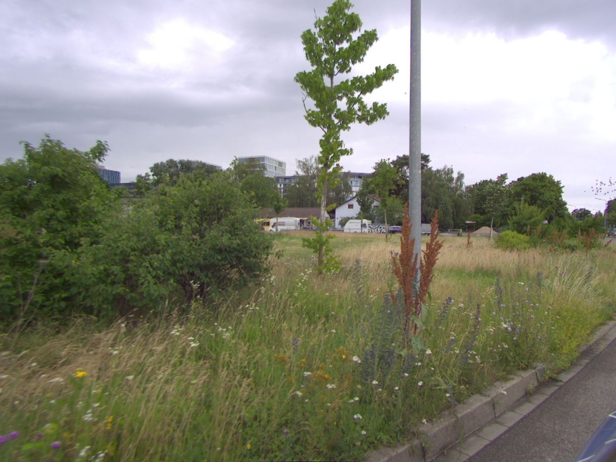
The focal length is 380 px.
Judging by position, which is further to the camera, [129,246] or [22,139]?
[22,139]

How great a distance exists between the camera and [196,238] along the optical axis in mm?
5387

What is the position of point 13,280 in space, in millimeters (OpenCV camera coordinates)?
(-3315, 533, 4369)

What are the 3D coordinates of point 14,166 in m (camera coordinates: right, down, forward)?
(-3.54, -0.75, 4.66)

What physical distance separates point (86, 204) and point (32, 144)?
85 centimetres

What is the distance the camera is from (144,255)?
14.2ft

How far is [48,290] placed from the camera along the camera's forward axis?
4.66 m

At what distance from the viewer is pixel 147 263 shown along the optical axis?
4210 mm

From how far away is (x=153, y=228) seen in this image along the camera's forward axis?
4.53 metres

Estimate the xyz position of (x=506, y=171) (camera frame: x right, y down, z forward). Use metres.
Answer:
(16.44, -4.70, 31.37)

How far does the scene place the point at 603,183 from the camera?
43356 millimetres

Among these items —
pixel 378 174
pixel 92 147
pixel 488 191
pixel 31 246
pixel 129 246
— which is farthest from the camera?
pixel 488 191

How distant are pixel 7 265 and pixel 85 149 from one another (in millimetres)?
1936

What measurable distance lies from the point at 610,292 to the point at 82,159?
9984mm

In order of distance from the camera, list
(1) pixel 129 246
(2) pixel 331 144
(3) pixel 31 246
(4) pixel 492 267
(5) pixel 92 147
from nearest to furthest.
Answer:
1. (1) pixel 129 246
2. (3) pixel 31 246
3. (5) pixel 92 147
4. (2) pixel 331 144
5. (4) pixel 492 267

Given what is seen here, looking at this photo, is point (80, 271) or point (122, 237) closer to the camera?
point (80, 271)

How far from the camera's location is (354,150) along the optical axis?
7.26 m

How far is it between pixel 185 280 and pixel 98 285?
1.70 m

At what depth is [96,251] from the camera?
15.2 feet

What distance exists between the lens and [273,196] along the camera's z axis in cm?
4638

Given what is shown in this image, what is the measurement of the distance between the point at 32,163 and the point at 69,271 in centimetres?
153

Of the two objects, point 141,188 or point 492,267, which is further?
point 492,267

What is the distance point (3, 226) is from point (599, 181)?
53.1 meters
